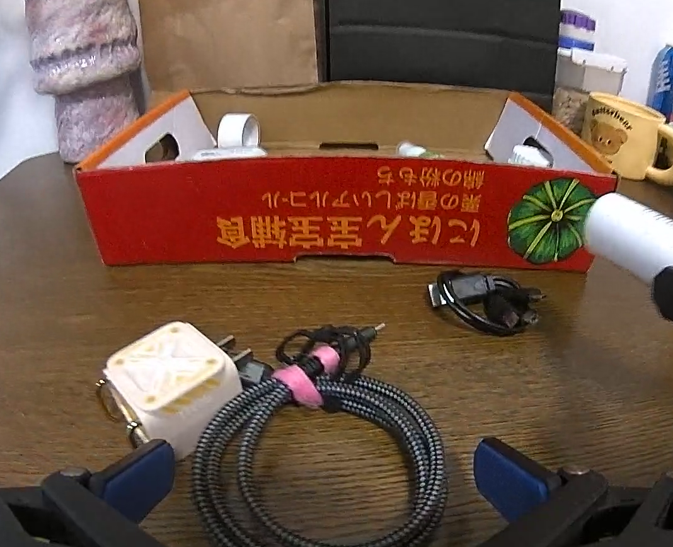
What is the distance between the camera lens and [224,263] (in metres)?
0.291

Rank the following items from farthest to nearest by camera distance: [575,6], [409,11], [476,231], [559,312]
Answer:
[575,6], [409,11], [476,231], [559,312]

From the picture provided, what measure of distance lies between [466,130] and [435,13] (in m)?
0.133

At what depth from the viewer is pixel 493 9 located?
16.92 inches

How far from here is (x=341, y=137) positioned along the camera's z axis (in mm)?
468

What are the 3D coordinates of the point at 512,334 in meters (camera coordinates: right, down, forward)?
(0.092, 0.030, 0.232)

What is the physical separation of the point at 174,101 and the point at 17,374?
0.960 ft

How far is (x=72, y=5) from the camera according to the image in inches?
15.07

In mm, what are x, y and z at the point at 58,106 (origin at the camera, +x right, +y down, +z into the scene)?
(-322, -206, 461)

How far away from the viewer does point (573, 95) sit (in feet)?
1.615

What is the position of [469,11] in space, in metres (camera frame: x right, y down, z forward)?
(0.141, -0.283, 0.433)

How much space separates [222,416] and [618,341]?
0.690 feet

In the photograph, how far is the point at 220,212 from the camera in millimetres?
267

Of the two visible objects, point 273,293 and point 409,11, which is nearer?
point 273,293

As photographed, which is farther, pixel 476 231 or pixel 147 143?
pixel 147 143

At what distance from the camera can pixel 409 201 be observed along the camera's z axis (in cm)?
26.0

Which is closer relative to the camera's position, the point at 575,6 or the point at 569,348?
the point at 569,348

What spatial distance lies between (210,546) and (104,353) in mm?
127

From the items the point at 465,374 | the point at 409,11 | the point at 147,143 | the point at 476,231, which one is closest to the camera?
the point at 465,374

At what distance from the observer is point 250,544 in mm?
129

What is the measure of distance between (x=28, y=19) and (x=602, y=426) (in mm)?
618

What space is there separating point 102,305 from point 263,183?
0.120m

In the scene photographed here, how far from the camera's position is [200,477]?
147 millimetres
